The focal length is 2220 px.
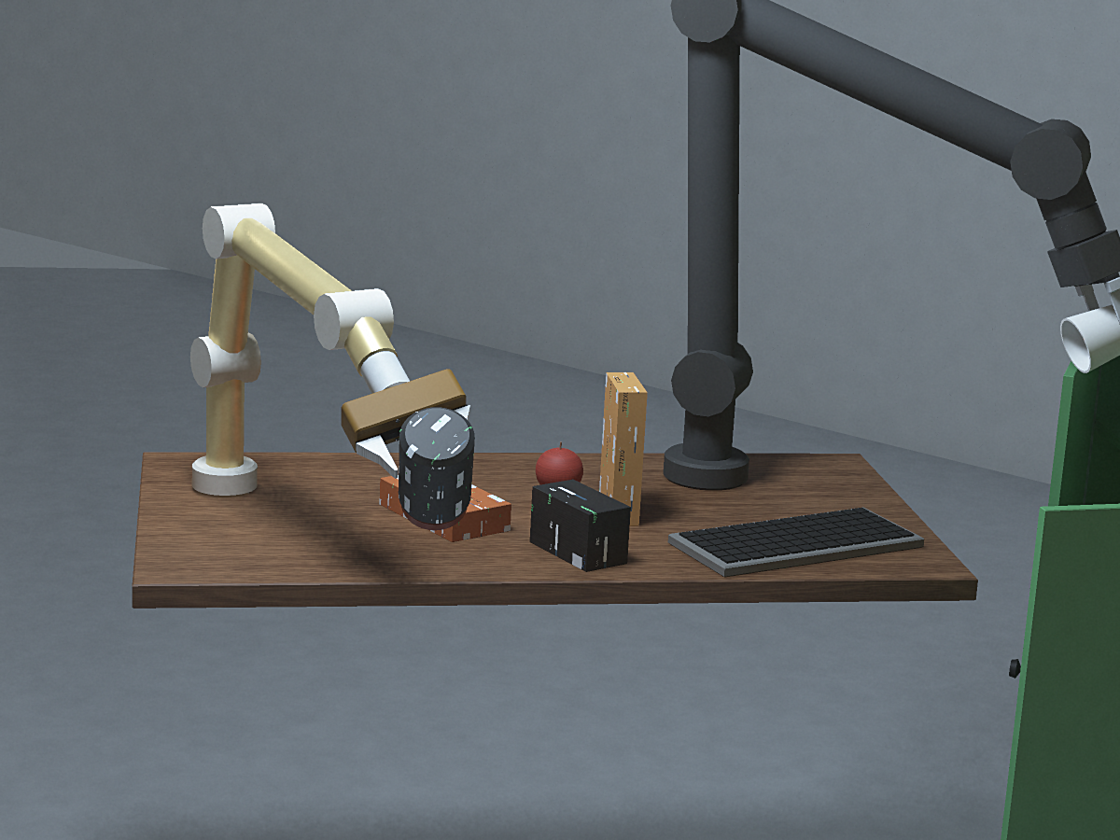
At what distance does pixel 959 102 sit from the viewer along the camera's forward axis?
2.79 metres

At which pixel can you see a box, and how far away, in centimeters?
[623,441], 280.3 centimeters

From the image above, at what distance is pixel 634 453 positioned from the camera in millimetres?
2810

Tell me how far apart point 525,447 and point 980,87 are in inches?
55.99

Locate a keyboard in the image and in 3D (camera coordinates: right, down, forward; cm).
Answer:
(794, 541), at (29.2, 15.2, 276.2)

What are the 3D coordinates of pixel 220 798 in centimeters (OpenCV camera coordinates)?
(-55.2, 61.6, 361.1)

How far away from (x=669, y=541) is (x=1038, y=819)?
563mm

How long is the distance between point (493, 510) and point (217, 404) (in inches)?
15.23

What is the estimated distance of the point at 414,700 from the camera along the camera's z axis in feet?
13.21

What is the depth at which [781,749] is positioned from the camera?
3.90m

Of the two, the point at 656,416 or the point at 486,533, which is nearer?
the point at 486,533

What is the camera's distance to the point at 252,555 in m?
2.67

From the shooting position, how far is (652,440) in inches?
223.45

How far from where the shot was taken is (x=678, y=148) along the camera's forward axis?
234.64 inches

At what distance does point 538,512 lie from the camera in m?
2.74

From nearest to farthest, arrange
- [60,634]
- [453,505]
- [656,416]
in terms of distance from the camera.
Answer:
[453,505], [60,634], [656,416]

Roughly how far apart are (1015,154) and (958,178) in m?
2.75

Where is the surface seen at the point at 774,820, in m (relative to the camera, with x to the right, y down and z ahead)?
(0.351, 0.656, 3.633)
